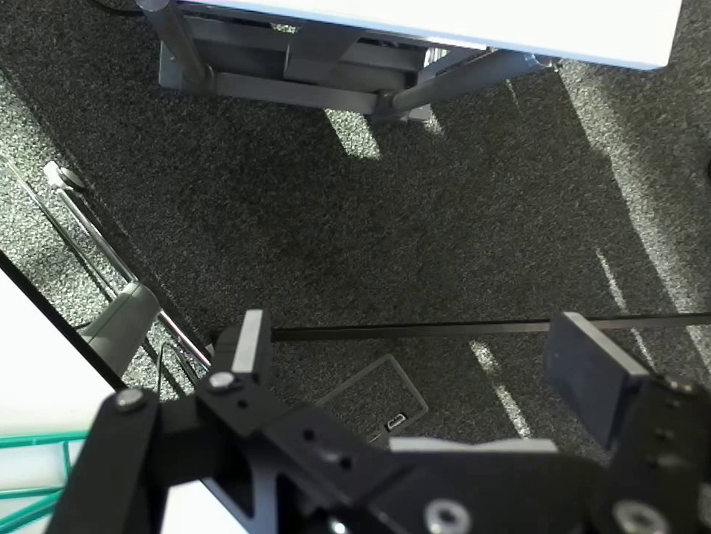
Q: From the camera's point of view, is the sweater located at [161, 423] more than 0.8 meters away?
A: sweater not found
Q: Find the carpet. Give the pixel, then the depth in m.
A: [431, 237], 1.35 meters
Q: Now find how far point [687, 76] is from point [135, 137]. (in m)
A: approximately 1.42 meters
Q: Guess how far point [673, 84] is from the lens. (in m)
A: approximately 1.42 meters
